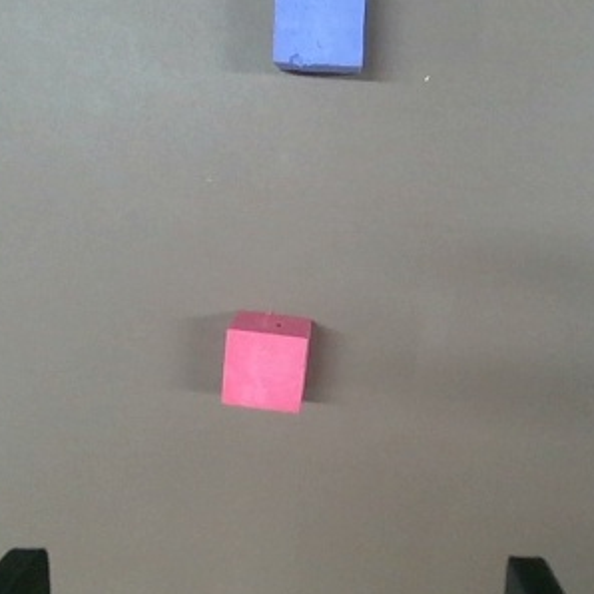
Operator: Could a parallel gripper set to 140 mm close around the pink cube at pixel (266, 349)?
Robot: yes
